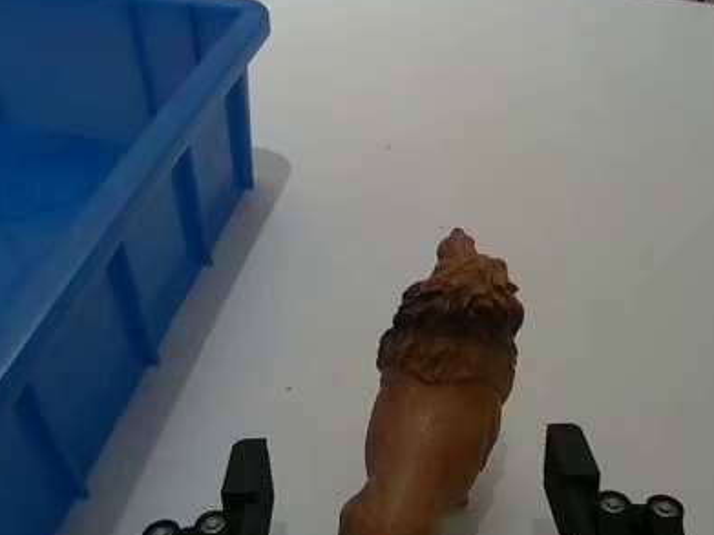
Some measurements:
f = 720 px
Pixel (397, 422) appears at a camera distance of 6 inches.
From the viewpoint of this photo, pixel (30, 526) is 7 inches away.
The real-world distance between pixel (609, 433) and pixel (583, 73) is approximately 9 inches.
Pixel (397, 422) lies at a distance from pixel (30, 526) of about 4 inches.
Looking through the camera, pixel (548, 165) is about 13 inches away.
For pixel (251, 8) versus pixel (583, 73), the deeper object is pixel (583, 73).
The distance between the lens and pixel (289, 419) is 9 inches.
